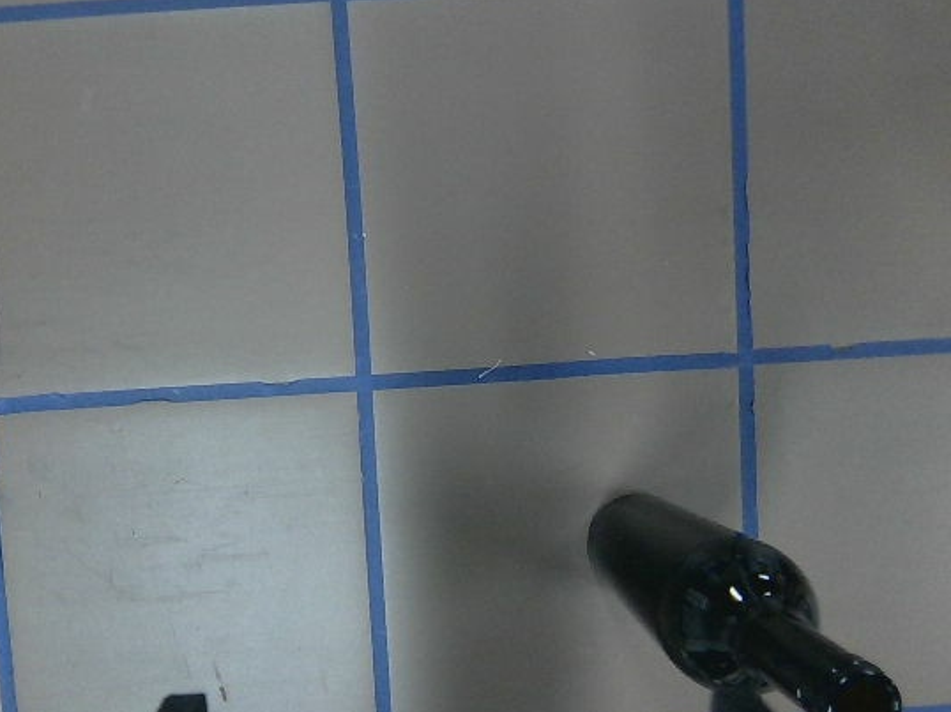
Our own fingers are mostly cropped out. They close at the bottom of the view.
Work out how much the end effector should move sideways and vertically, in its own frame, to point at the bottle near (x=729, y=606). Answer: Right 13.2 cm, then down 4.4 cm
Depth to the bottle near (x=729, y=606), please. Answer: 34.9 cm
